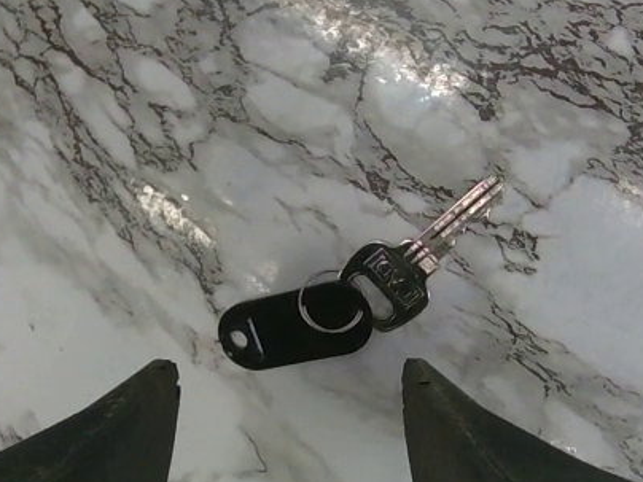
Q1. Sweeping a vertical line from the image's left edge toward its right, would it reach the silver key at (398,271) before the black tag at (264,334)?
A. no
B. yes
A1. A

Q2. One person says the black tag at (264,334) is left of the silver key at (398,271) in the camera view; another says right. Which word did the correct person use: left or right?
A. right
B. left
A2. B

